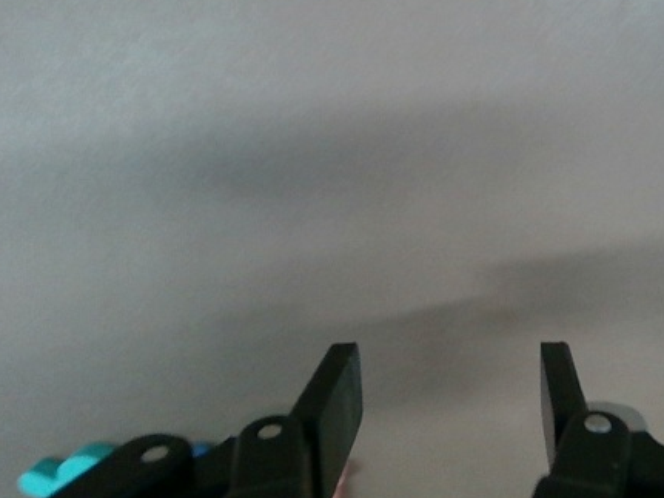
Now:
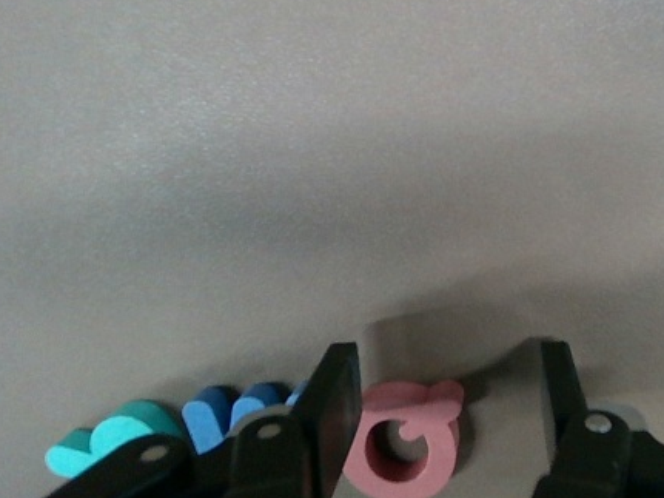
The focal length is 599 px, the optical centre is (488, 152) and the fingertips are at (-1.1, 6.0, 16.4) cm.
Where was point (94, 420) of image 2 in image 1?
[63, 452]
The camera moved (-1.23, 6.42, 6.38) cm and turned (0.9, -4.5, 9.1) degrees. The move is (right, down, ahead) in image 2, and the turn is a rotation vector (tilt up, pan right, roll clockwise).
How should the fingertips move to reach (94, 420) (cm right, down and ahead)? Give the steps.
In image 1: (63, 452)
Lens distortion: small
Without the rotation = (63, 452) rotated by (-0.9, 4.5, -9.1) degrees = (177, 507)
Parallax in y = 507 - 420 = 87 px
Pixels from centre = 507 - 152 = 355 px
Depth = (focal length * move down - pixels from centre * move ahead) / parallax = (599 * 6.42 - 355 * 6.38) / 87 = (3845.58 - 2264.9) / 87 = 1580.68 / 87 = 18.2 cm
Right of the camera ≈ -12.1 cm
Down from the camera ≈ 8.3 cm
From the fingertips = (right, down, depth) - fingertips = (-12.1, 8.3, 18.2) - (-1.1, 6.0, 16.4) = (-11.0, 2.3, 1.8) cm
Would closing now pinch that exact spot? no
